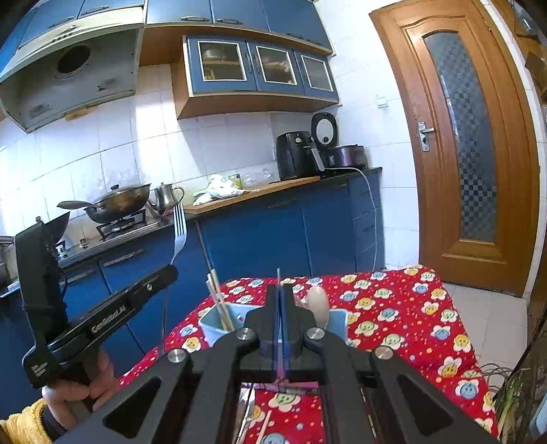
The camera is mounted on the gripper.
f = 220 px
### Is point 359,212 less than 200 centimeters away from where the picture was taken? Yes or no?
Yes

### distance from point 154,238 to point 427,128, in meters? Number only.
1.469

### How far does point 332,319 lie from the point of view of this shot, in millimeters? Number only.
255

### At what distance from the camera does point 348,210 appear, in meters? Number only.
1.215

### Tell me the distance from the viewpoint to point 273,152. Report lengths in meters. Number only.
1.499

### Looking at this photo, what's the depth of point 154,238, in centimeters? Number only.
65.5

